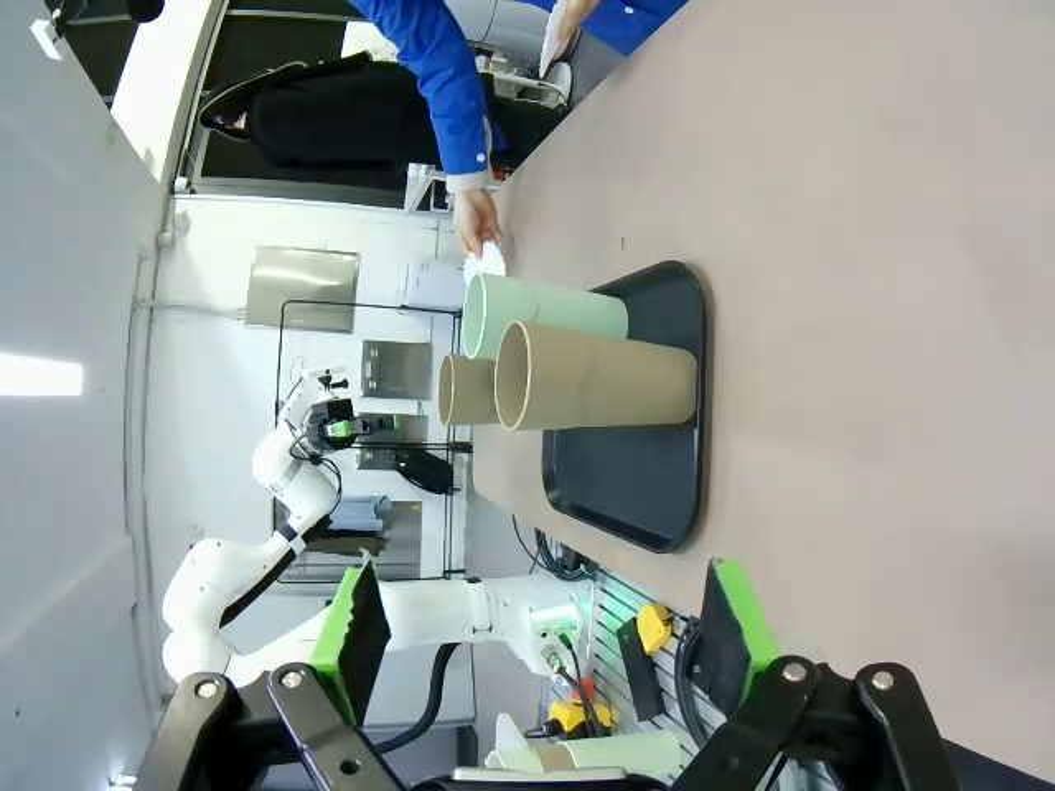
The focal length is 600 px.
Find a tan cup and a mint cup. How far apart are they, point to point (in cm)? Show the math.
Tan cup: at (557, 378), depth ≈ 43.0 cm
Mint cup: at (500, 300), depth ≈ 54.6 cm
Difference in the image plane ≈ 9.2 cm
Depth difference = 54.6 − 43.0 = 11.6 cm
Total distance = √(difference in the image plane² + depth difference²) = √(9.2² + 11.6²) = 14.8 cm
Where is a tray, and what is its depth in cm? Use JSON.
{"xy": [628, 482], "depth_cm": 59.9}
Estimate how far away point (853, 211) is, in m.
0.332
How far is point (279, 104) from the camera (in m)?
2.005
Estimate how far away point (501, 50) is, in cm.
300.6
